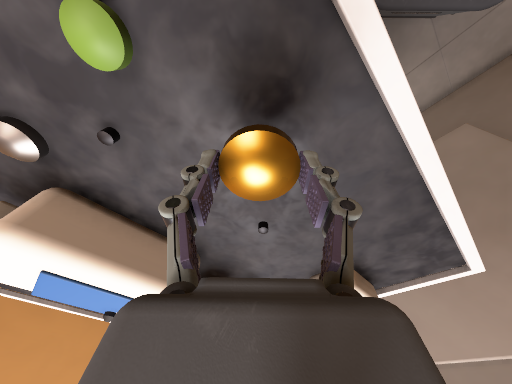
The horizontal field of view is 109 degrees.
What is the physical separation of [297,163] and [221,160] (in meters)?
0.057

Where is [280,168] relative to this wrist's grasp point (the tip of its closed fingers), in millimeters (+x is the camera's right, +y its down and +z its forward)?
(15, -2, -7)

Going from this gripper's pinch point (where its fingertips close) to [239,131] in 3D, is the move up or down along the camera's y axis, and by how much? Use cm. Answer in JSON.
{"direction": "up", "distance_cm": 2.8}

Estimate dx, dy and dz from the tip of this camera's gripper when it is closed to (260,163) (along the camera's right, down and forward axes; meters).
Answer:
(0.001, -0.005, -0.010)

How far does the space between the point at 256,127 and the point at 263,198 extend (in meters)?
0.059

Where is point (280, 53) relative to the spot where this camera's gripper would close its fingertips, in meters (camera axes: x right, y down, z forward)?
(0.018, -0.099, 0.012)

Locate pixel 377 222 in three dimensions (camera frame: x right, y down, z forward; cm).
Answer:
(18.2, 4.6, 27.4)

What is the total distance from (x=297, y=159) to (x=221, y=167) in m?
0.058

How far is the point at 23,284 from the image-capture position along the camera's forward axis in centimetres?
24.3

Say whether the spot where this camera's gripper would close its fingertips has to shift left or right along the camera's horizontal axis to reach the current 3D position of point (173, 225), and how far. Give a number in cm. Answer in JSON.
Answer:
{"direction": "left", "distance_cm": 4.1}

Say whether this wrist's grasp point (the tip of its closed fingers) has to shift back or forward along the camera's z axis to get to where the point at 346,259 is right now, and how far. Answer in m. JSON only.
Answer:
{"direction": "back", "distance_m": 0.066}

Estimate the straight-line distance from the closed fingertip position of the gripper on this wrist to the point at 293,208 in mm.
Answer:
139

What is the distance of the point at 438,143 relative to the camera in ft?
2.329

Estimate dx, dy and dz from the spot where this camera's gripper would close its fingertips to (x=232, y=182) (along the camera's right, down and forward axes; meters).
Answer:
(-0.021, 0.007, 0.005)

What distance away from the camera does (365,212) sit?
0.262m

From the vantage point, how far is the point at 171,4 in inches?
5.32

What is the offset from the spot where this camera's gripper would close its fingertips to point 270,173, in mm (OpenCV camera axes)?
(8, 1, -5)

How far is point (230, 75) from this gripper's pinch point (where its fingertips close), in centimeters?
9.4

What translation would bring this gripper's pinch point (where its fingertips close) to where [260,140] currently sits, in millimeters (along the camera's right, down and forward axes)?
(0, -20, -15)

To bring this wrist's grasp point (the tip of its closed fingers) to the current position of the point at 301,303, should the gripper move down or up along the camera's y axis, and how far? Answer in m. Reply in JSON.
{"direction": "down", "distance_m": 0.043}
